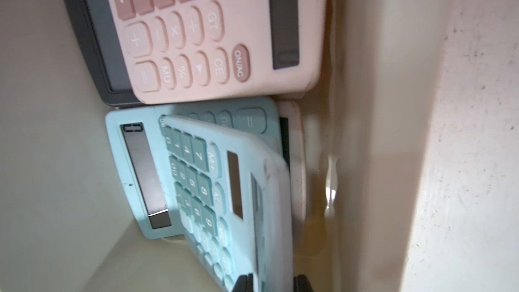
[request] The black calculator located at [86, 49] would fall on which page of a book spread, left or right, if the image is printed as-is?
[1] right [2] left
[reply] 2
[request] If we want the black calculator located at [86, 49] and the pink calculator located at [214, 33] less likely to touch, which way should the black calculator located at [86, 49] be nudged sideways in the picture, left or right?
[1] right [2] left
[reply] 2
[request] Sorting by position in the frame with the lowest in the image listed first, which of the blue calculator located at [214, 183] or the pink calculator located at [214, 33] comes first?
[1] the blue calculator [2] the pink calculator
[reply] 1
